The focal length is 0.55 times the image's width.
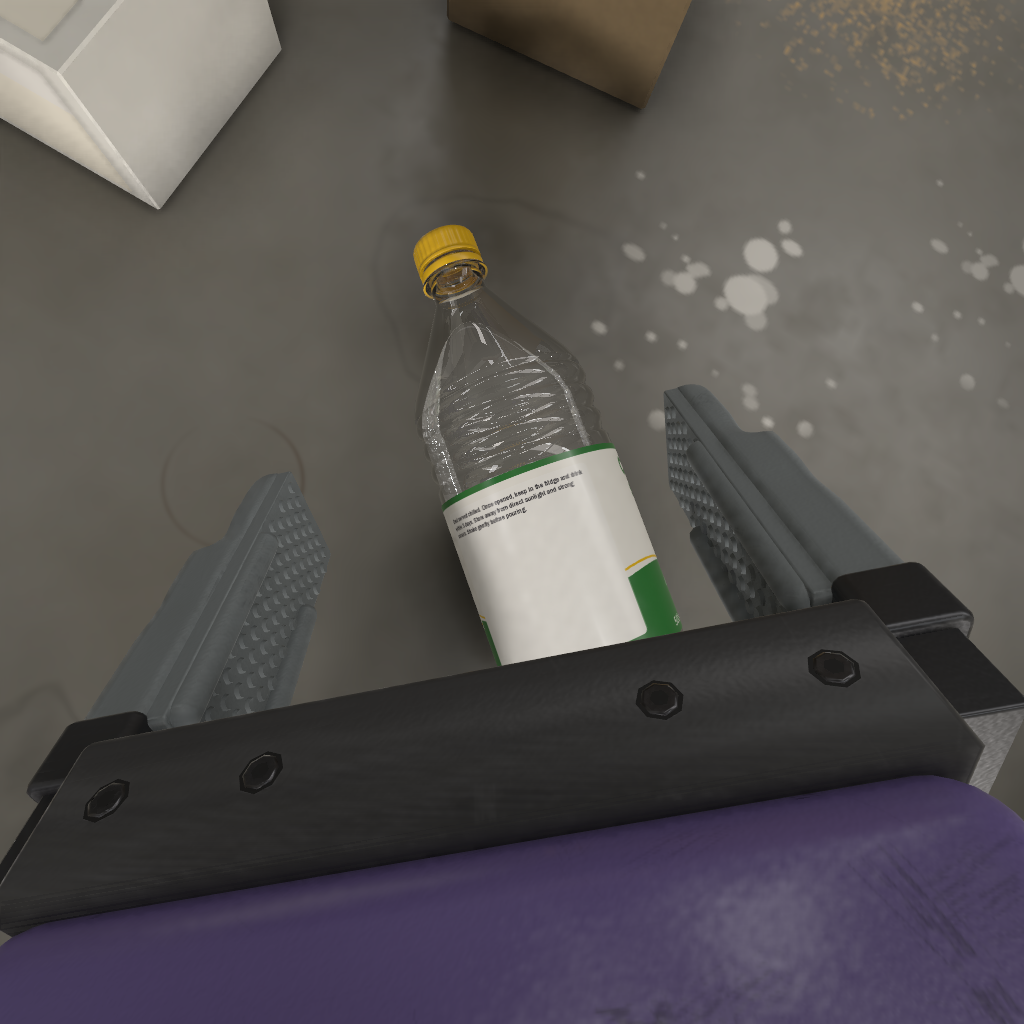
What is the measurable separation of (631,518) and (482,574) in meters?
0.07

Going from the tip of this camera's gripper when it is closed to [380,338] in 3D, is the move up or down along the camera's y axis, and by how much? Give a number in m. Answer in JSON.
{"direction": "up", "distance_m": 0.086}

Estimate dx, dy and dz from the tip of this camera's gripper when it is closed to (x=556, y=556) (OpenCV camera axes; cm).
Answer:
(2.5, 2.7, 7.7)

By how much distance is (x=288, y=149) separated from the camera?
32.5cm

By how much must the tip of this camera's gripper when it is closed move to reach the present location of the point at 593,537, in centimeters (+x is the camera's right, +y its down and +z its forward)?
(4.0, 1.9, 8.0)

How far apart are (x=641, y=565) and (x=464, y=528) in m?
0.08

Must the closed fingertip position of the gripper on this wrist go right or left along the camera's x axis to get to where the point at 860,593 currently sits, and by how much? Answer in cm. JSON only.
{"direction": "right", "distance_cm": 5.3}

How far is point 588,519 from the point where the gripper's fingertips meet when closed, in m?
0.09

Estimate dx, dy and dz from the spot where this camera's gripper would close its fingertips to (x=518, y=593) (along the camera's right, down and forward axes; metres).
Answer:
(0.010, 0.042, 0.082)

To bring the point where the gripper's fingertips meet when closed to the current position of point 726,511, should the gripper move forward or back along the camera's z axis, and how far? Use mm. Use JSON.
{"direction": "back", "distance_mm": 51}

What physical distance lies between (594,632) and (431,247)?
0.19 meters

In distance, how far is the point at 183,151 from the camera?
1.001ft

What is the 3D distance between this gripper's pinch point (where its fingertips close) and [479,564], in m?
0.10

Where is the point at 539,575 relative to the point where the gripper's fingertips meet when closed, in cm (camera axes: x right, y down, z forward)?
(1.8, 3.4, 7.8)

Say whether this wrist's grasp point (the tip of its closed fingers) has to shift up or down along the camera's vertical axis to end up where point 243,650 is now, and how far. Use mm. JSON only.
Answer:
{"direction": "down", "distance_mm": 36}

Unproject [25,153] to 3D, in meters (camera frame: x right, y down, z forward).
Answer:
(-0.257, -0.189, 0.307)

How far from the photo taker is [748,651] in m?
0.06

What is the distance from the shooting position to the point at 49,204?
0.30m

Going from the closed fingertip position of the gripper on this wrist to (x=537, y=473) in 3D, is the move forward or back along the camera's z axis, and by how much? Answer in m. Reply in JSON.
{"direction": "forward", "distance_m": 0.079}

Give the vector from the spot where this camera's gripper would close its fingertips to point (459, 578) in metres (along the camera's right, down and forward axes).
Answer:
(-0.021, 0.044, 0.155)
